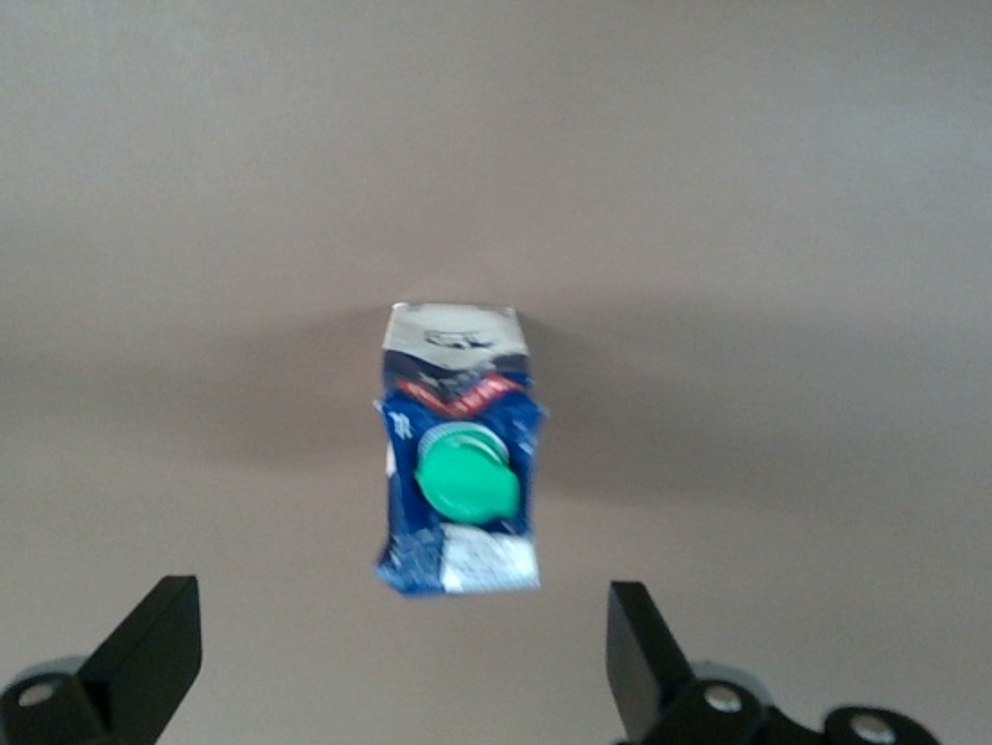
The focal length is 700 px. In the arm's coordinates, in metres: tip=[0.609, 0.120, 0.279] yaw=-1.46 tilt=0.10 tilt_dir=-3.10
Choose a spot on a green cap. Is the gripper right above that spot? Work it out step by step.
Green cap: at (465, 478)
Where the gripper would land: (425, 459)
Error right in the picture ~ 0.014 m
Error up in the picture ~ -0.008 m
Picture right, in the arm's axes = (cos(yaw), sin(yaw)) = (cos(-1.46), sin(-1.46)) = (0.111, -0.994)
Picture up, in the arm's axes = (-sin(yaw), cos(yaw)) = (0.994, 0.111)
Move = error right * picture right + error up * picture up = 0.014 * (0.111, -0.994) + (-0.008) * (0.994, 0.111) = (-0.006, -0.015) m
Target = tip + move = (0.609, 0.120) + (-0.006, -0.015) = (0.603, 0.105) m
Length of the move = sqrt((-0.006)**2 + (-0.015)**2) = 0.016 m
Lined up (within 0.02 m)? 0.016 < 0.02, so yes
